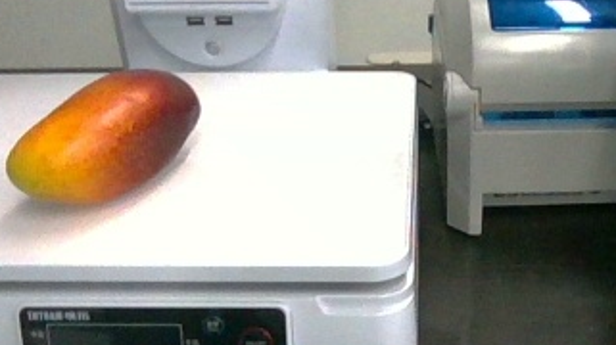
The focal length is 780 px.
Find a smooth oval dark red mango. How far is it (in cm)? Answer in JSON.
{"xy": [114, 135], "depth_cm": 40.2}
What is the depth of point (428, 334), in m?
0.467
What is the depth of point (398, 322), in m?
0.387
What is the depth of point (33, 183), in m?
0.389
